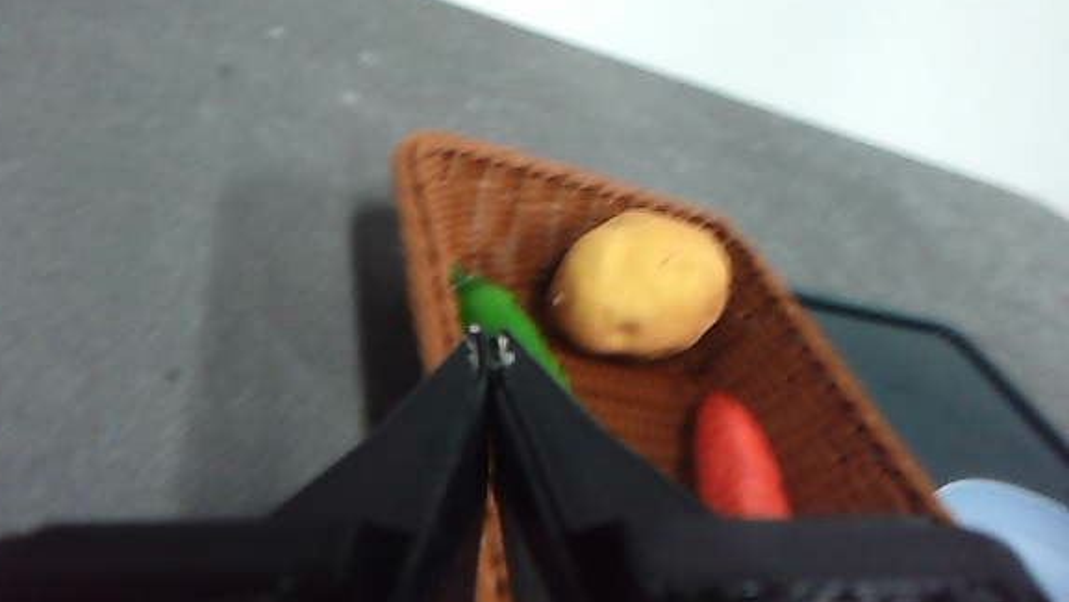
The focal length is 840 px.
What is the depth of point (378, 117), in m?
0.523
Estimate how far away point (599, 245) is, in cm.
36.3
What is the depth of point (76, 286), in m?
0.305
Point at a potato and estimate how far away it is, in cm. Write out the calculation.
Location: (638, 289)
Edge pixels: (562, 265), (721, 310)
Apparent span = sqrt((721 - 562)**2 + (310 - 265)**2) = 165 px
Physical span ~ 7.5 cm
Depth = focal length * physical span / apparent span = 840 * 7.5 / 165 = 38.2 cm
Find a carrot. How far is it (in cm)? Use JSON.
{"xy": [738, 473], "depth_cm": 30.8}
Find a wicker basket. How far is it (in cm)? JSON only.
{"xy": [495, 210], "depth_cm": 40.0}
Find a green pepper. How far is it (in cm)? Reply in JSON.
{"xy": [490, 306], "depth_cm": 32.5}
